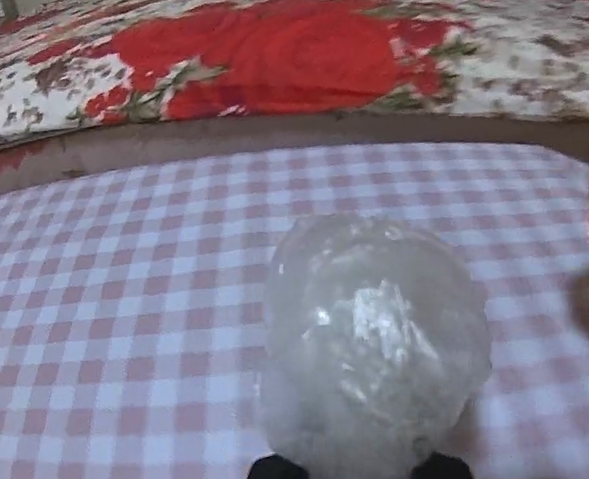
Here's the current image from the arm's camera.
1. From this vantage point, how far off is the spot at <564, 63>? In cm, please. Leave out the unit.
35.1
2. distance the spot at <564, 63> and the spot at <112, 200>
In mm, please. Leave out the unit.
417
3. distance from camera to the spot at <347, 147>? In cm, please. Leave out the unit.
35.5
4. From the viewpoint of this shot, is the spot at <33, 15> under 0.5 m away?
No.
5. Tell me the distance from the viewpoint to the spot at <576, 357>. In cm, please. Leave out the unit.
18.2
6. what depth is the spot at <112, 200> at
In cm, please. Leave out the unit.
32.8
